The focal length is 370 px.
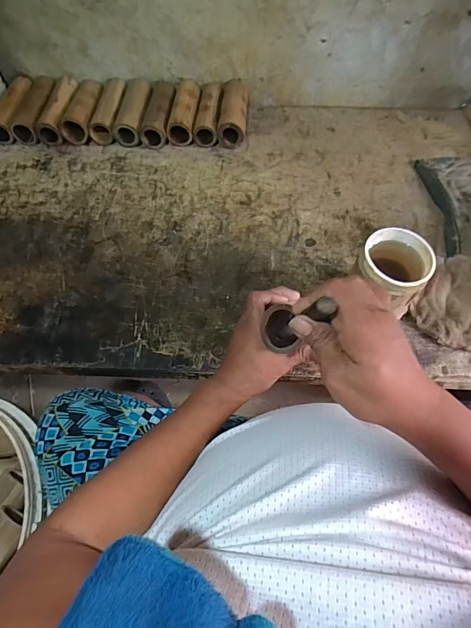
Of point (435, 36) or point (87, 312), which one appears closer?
point (87, 312)

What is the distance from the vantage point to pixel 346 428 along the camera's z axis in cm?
35.0

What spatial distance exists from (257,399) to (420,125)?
0.791 metres

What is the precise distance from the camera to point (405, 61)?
2.628 ft

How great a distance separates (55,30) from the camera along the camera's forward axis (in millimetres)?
782

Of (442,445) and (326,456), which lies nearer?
(442,445)

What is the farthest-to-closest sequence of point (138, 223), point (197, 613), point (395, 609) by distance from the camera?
point (138, 223) > point (395, 609) > point (197, 613)

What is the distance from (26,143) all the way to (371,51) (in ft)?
2.524

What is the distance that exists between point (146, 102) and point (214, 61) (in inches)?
6.86

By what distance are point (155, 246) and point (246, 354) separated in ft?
1.105

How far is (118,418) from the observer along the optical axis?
0.535m

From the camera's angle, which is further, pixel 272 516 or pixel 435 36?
pixel 435 36

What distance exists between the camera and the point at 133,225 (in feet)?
2.310

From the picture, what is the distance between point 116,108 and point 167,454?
2.441ft

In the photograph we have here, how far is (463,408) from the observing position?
0.285m

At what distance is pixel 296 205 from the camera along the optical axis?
0.719 meters

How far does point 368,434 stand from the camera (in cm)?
34.6

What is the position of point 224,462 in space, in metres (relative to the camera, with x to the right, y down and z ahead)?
(-0.011, 0.144, 0.360)

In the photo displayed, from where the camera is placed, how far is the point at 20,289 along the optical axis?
0.646 metres

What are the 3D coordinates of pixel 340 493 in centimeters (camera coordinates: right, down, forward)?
(8.3, 14.1, 29.2)

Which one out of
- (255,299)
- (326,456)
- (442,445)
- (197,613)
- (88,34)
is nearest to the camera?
(197,613)

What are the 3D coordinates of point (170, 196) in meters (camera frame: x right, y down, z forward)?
(-0.130, -0.233, 0.738)

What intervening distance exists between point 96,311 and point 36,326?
0.099m
